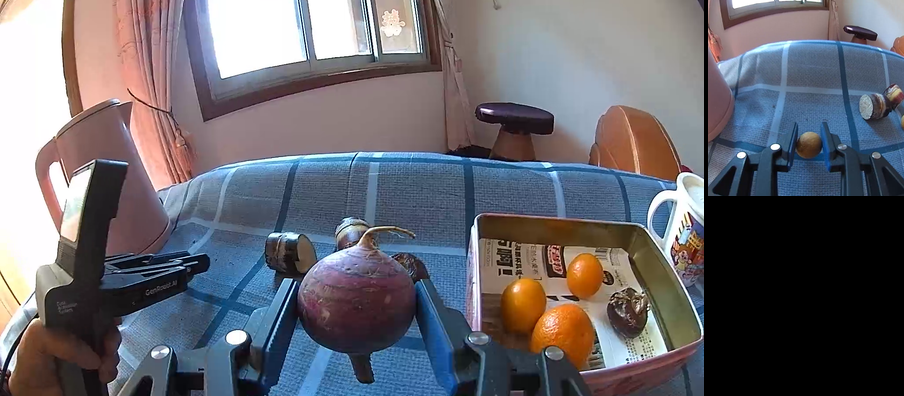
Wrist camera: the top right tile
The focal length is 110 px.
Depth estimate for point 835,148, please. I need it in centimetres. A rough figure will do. Somewhere near 8 cm.
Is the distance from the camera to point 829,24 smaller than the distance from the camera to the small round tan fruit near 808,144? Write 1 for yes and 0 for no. 0
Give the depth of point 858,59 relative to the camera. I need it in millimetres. I'd estimate 195 mm.
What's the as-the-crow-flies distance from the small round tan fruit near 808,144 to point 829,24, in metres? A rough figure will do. approx 2.30 m
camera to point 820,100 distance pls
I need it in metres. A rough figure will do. Depth: 0.18 m.
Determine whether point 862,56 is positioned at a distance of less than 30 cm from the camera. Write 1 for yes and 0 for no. 1
